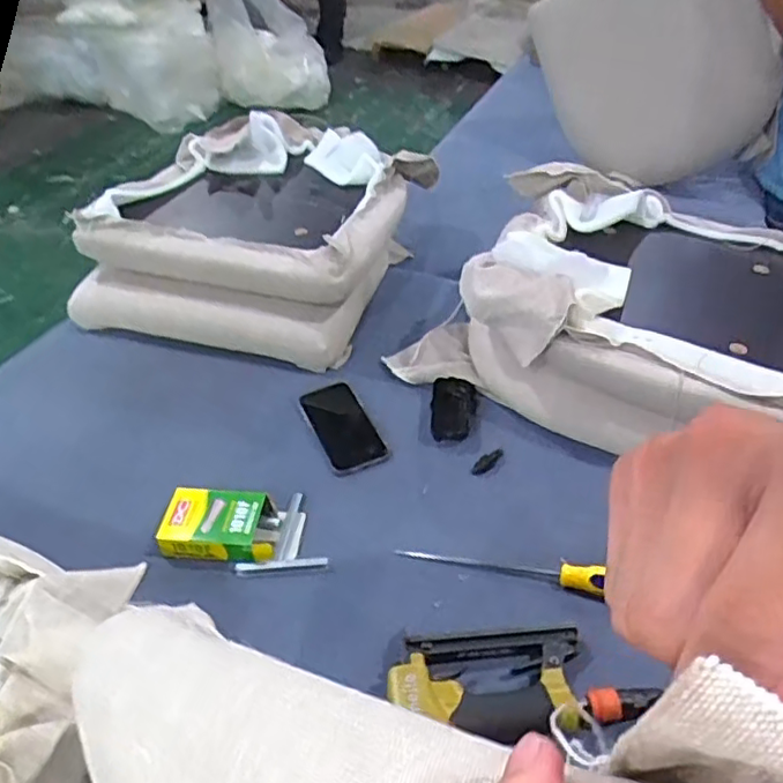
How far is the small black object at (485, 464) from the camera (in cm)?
89.0
